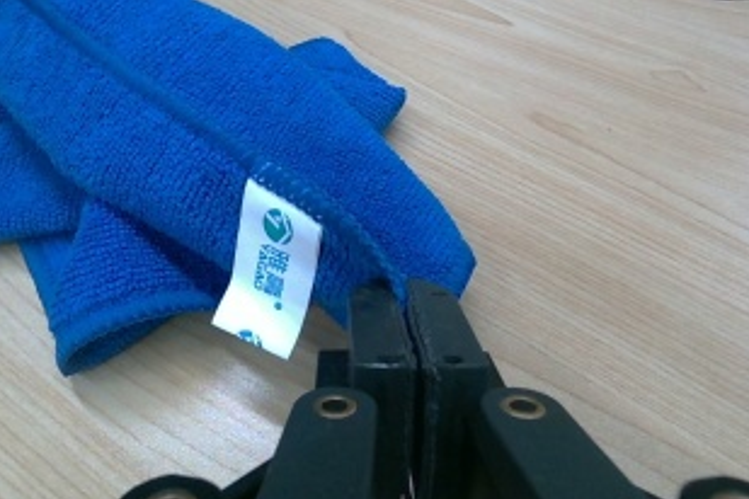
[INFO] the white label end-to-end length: 3 cm
